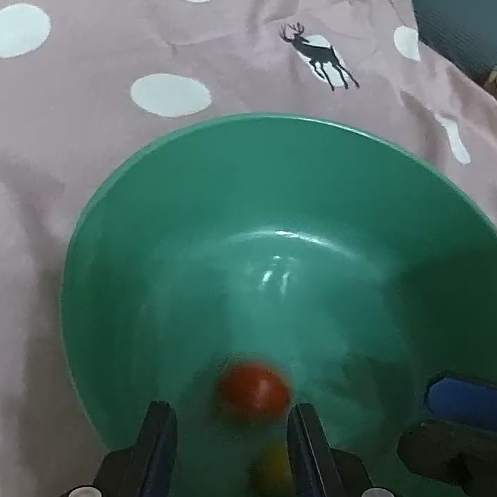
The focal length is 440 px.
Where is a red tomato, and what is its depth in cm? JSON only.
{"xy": [252, 393], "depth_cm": 18.5}
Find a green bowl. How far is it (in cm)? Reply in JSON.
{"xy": [308, 248], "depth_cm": 26.3}
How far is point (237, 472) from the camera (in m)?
0.179
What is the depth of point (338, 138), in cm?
22.6
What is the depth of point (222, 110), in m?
0.339
